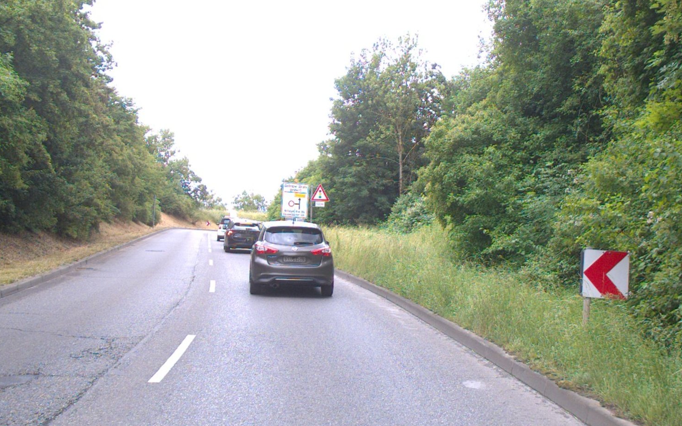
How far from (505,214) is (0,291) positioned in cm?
1060

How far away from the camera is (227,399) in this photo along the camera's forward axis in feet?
21.9

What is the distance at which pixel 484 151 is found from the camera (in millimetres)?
17961

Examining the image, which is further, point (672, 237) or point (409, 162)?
point (409, 162)

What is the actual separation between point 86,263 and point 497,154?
12.4 metres

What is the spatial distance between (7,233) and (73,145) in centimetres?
339

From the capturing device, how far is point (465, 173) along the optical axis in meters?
17.5

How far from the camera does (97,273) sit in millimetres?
19882

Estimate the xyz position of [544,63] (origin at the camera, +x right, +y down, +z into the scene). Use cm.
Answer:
(483, -337, 1751)

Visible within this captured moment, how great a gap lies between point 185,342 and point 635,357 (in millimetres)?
5531

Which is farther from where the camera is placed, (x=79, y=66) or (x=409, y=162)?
(x=409, y=162)

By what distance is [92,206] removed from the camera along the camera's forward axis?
30846 mm

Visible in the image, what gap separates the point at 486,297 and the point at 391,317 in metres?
2.56

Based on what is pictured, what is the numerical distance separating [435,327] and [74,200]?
18.7m

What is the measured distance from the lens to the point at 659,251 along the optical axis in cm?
767

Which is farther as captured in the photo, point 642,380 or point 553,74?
point 553,74

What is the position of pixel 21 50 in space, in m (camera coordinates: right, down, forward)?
(-8.54, -4.16, 20.42)

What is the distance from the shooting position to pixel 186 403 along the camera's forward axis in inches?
251

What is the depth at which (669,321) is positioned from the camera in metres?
5.86

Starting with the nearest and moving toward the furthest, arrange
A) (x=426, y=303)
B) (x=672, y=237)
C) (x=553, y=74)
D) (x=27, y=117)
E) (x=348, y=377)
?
(x=672, y=237)
(x=348, y=377)
(x=426, y=303)
(x=553, y=74)
(x=27, y=117)

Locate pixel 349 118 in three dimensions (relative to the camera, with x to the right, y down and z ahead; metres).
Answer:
(0.66, -6.52, 54.44)

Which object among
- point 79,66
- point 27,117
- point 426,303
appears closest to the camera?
point 426,303

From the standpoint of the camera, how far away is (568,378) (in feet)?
22.3
